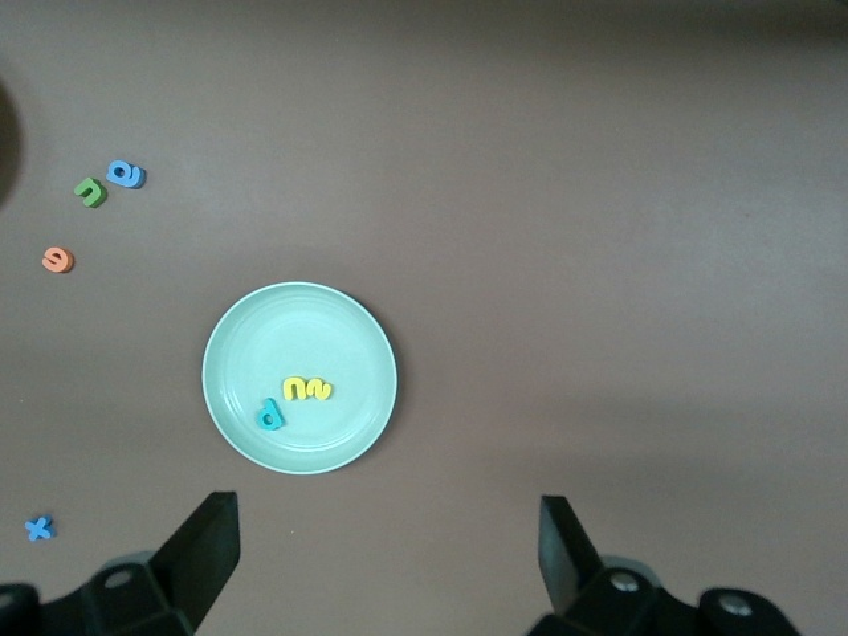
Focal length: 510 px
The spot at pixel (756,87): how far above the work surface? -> 0.0 centimeters
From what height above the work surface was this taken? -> 53.3 centimeters
